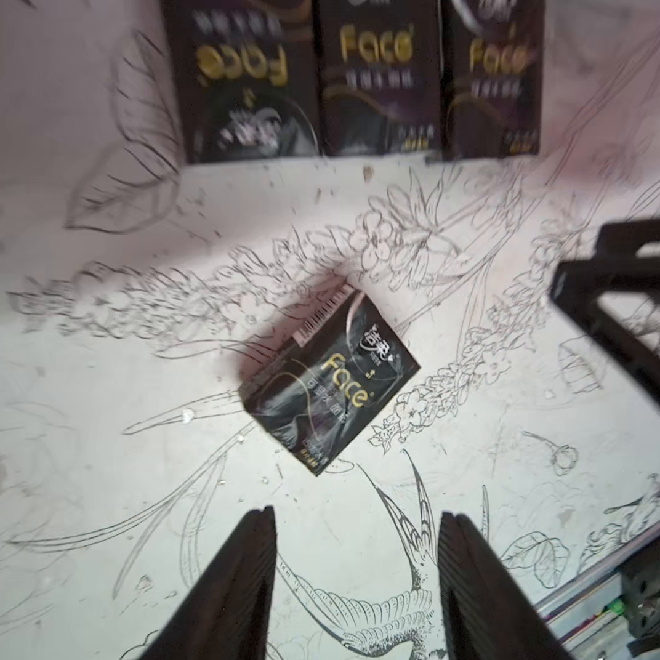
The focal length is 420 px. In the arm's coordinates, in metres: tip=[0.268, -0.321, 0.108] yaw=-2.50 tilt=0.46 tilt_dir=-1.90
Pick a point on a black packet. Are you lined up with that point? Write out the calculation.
Black packet: pixel (344, 366)
Where the gripper would land: (290, 403)
Error right in the picture ≈ 0.021 m
Error up in the picture ≈ 0.012 m
Picture right, in the arm's axes = (cos(yaw), sin(yaw)) = (cos(-2.50), sin(-2.50)) = (-0.801, -0.598)
Picture up, in the arm's axes = (-sin(yaw), cos(yaw)) = (0.598, -0.801)
Move = error right × picture right + error up × picture up = 0.021 × (-0.801, -0.598) + 0.012 × (0.598, -0.801) = (-0.010, -0.022) m
New position = tip + move = (0.268, -0.321) + (-0.010, -0.022) = (0.258, -0.343) m
Distance to move = √((-0.010)² + (-0.022)²) = 0.024 m
Lined up (within 0.02 m)? 0.024 ≥ 0.02, so no
